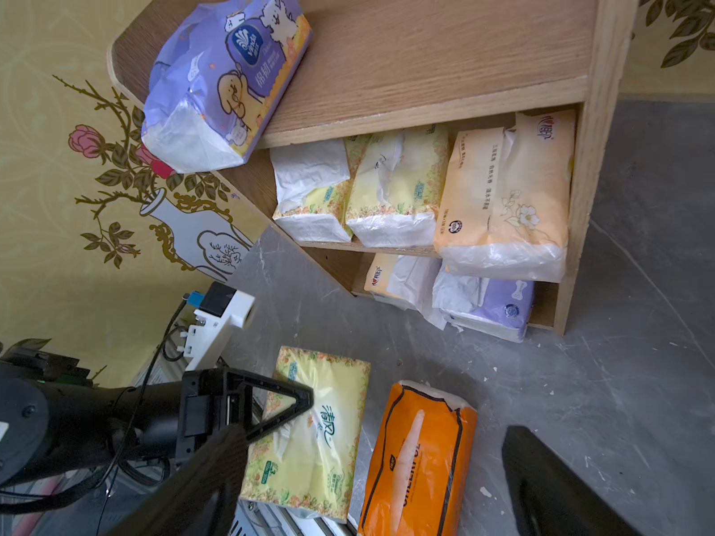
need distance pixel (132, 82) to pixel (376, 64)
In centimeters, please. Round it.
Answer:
19 centimeters.
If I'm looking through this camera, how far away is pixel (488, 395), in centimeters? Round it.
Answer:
37 centimeters.
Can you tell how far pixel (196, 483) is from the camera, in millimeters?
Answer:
76 millimeters.
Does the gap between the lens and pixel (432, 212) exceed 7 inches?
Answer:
Yes.
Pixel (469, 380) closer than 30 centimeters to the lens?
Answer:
No.
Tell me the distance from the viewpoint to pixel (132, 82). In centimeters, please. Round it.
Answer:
24 centimeters.
